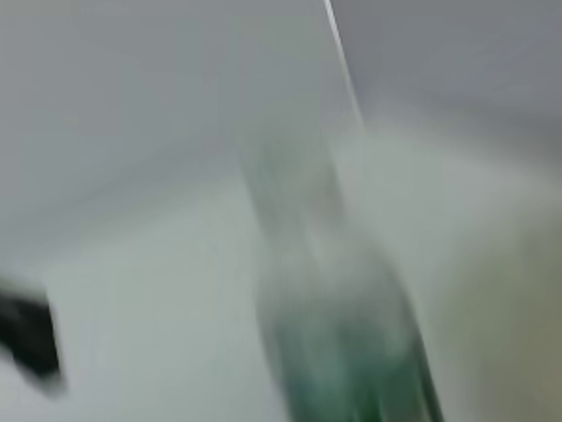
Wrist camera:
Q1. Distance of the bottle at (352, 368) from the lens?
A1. 42.1cm

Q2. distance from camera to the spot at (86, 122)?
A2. 90.0cm

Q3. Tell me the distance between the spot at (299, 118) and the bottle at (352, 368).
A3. 57.6cm

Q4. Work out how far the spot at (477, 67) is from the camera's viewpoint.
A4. 83.7cm

